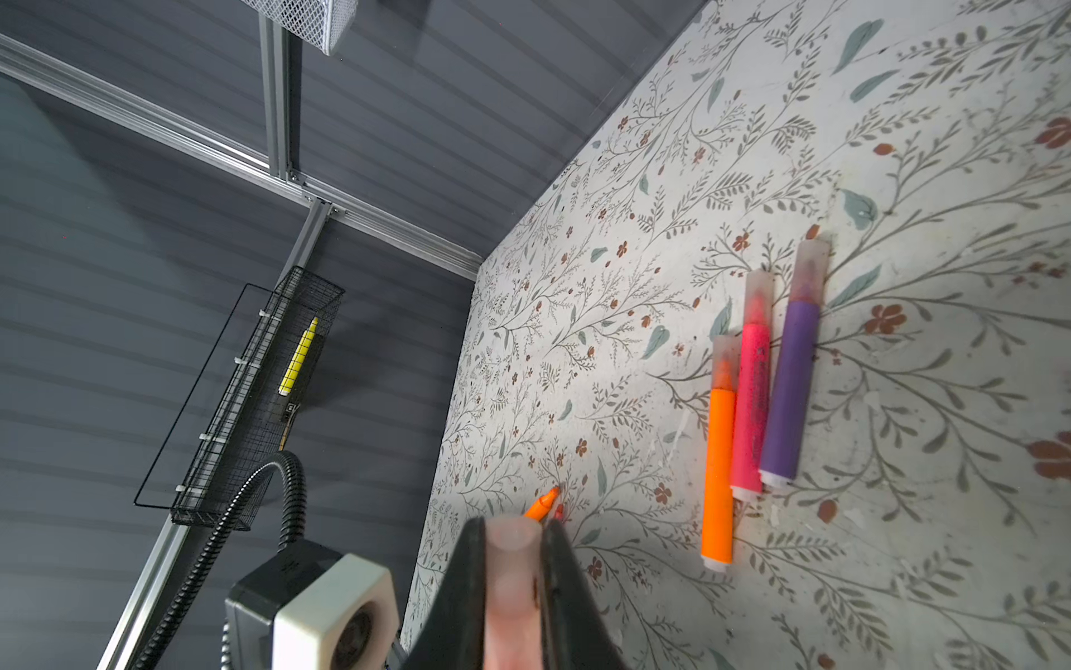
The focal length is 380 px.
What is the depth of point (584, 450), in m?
0.360
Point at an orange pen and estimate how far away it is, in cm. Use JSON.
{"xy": [715, 548], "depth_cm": 21.2}
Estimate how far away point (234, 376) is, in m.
0.650
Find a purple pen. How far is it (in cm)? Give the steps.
Pixel: (790, 394)
Edge pixels: (774, 489), (814, 239)
Span in pixels = √((814 − 774)² + (489 − 239)²) = 253 px
True span ≈ 13.7 cm
Depth = focal length × true span / span in pixels = 380 × 13.7 / 253 = 20.6 cm
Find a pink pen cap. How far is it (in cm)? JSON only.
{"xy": [812, 252], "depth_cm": 22.1}
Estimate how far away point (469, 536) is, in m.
0.078
